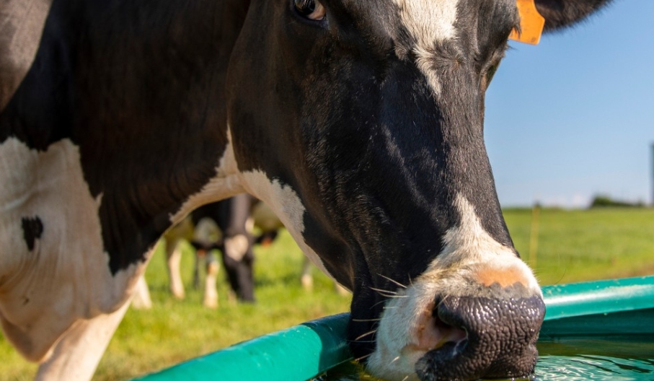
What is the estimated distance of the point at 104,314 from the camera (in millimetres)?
3758

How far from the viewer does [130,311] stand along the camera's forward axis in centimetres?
1003

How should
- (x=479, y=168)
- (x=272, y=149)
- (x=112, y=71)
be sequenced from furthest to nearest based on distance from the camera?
(x=112, y=71)
(x=272, y=149)
(x=479, y=168)

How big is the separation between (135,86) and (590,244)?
18.2 meters

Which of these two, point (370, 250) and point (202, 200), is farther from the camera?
point (202, 200)

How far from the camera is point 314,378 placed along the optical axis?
6.75 feet

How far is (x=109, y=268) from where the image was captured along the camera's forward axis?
358 centimetres

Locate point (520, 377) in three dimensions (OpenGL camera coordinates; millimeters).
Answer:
(401, -384, -1890)

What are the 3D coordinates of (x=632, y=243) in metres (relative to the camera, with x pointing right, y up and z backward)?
(6.82, -1.19, -20.07)

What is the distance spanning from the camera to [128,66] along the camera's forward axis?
3.32 meters

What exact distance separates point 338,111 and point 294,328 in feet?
2.21

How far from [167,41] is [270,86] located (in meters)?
0.67

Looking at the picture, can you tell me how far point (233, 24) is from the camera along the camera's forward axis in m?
3.05

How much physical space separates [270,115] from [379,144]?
59cm

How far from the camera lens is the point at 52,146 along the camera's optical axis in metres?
3.38

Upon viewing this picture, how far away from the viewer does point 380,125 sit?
228 centimetres

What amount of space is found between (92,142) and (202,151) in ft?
1.52

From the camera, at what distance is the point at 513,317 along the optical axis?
179 centimetres

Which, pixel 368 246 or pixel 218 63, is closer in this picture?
pixel 368 246

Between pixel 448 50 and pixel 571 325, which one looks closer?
pixel 448 50

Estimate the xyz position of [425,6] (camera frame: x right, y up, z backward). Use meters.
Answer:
(0.26, 0.48, -2.34)

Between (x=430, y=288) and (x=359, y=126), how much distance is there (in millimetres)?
584

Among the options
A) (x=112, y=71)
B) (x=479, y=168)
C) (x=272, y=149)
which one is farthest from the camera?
(x=112, y=71)
